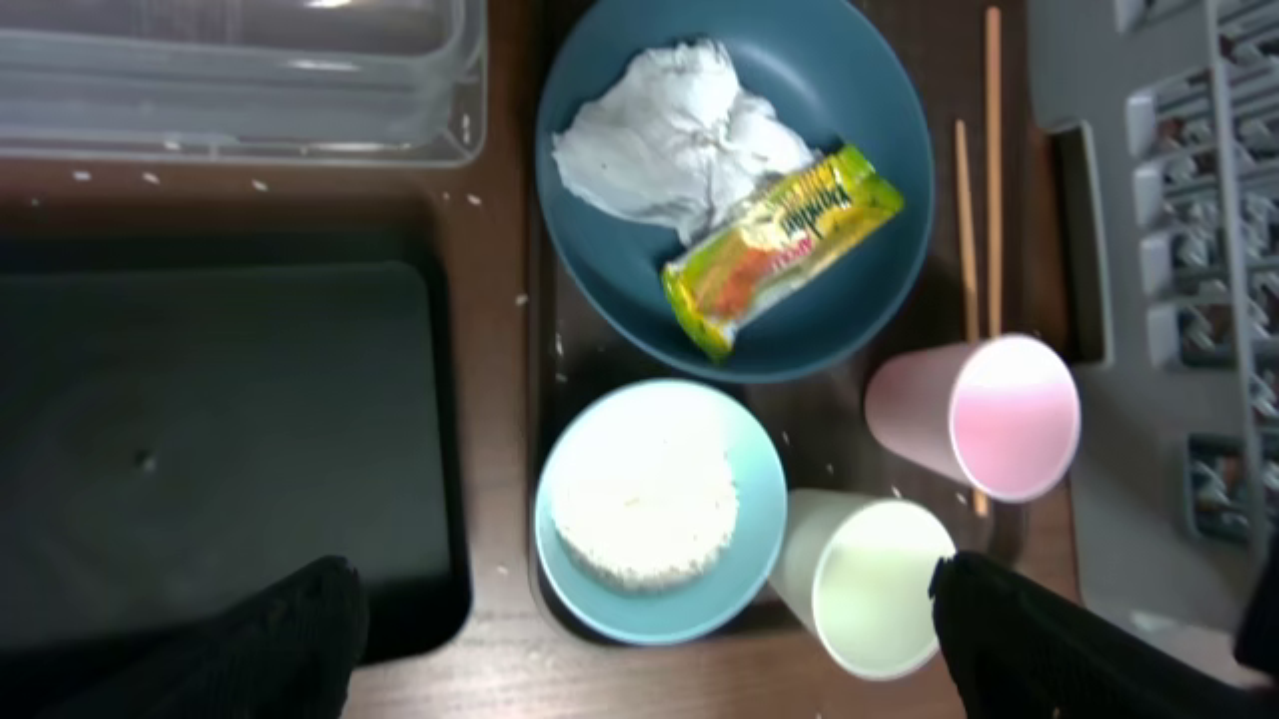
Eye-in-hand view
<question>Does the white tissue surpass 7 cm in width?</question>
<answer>Yes.</answer>
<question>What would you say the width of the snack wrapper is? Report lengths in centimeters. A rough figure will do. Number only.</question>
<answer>5</answer>
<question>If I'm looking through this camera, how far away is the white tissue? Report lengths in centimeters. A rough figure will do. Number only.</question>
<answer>32</answer>
